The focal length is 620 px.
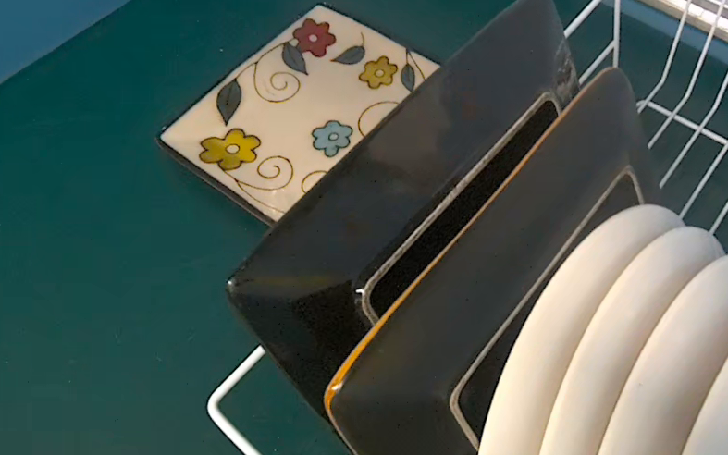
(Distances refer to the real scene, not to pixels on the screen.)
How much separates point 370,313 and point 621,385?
0.106 metres

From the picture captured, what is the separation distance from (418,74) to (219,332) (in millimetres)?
274

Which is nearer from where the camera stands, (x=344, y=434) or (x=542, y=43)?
(x=344, y=434)

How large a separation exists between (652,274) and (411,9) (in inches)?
18.33

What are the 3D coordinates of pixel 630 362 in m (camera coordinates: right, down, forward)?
(0.108, 0.051, 0.234)

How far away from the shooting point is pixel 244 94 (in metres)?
0.600

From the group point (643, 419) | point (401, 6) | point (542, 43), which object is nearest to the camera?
point (643, 419)

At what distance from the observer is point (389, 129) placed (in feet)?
0.876

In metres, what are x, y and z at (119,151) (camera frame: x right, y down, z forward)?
(-0.208, -0.064, 0.606)

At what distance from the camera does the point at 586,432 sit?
0.231 metres

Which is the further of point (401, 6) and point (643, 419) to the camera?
point (401, 6)

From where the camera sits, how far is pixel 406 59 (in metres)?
0.592

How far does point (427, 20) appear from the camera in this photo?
0.635 metres

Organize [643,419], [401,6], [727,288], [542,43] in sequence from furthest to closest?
[401,6] > [542,43] > [727,288] > [643,419]

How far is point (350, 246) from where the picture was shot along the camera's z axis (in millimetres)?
260

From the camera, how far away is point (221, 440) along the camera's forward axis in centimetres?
44.4

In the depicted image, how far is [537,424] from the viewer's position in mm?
240

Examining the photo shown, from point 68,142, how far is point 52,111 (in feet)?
0.155

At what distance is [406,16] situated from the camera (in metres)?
0.645

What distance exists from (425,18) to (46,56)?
1.259 ft

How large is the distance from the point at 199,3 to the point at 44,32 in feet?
0.559

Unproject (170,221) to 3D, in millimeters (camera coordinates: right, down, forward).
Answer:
(-151, -5, 552)
